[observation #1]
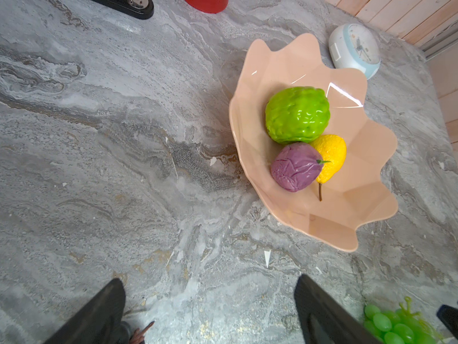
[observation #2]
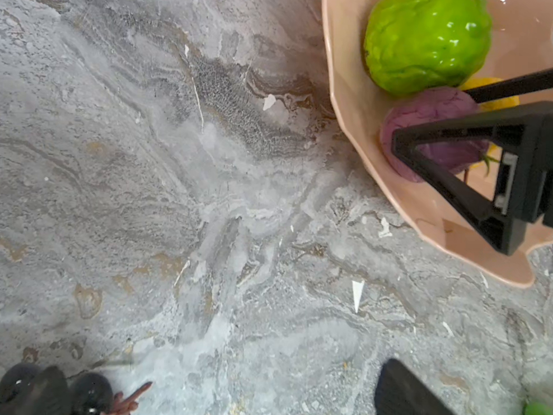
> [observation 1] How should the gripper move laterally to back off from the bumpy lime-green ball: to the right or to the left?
left
